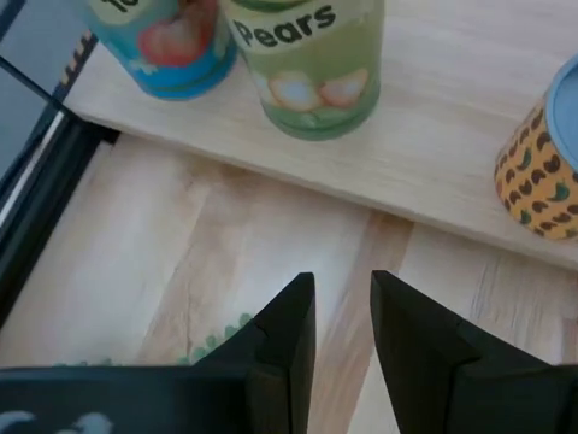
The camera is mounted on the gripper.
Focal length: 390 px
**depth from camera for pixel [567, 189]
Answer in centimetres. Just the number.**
13.8

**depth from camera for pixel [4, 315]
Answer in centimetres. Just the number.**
25.7

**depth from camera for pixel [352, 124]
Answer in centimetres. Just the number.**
20.4

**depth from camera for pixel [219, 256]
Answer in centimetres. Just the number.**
24.9

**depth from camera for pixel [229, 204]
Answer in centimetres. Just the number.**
25.8

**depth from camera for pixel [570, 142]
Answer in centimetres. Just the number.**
13.5

